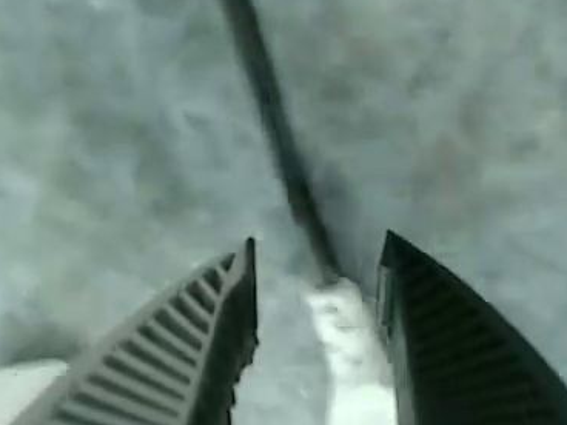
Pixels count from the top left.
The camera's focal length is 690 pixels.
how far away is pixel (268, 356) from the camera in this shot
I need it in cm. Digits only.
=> 15.1
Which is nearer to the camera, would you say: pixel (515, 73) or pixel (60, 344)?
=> pixel (515, 73)
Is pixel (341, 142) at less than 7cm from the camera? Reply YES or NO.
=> NO
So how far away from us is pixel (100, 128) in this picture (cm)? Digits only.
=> 13.9
